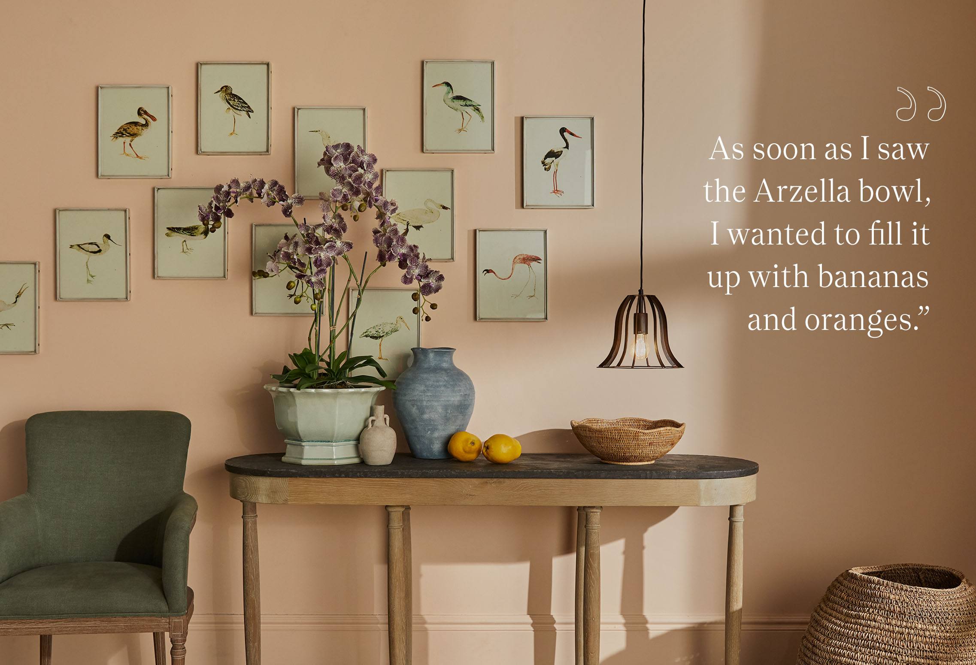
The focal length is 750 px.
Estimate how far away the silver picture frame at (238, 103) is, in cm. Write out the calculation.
Endpoints: (233, 62), (233, 155)
Actual size ≈ 32.5 cm
Apparent size = 155 − 62 = 93 px
Depth = focal length × actual size / apparent size = 750 × 32.5 / 93 = 262.1 cm
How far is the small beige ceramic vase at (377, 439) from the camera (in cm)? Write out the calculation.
Endpoints: (377, 405), (377, 465)
Actual size ≈ 18.4 cm
Apparent size = 465 − 405 = 60 px
Depth = focal length × actual size / apparent size = 750 × 18.4 / 60 = 230.0 cm
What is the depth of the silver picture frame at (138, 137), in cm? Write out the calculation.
Endpoints: (134, 85), (134, 178)
Actual size ≈ 32.4 cm
Apparent size = 178 − 85 = 93 px
Depth = focal length × actual size / apparent size = 750 × 32.4 / 93 = 261.3 cm
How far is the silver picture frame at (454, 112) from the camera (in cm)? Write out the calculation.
Endpoints: (458, 60), (458, 153)
Actual size ≈ 32.3 cm
Apparent size = 153 − 60 = 93 px
Depth = focal length × actual size / apparent size = 750 × 32.3 / 93 = 260.5 cm
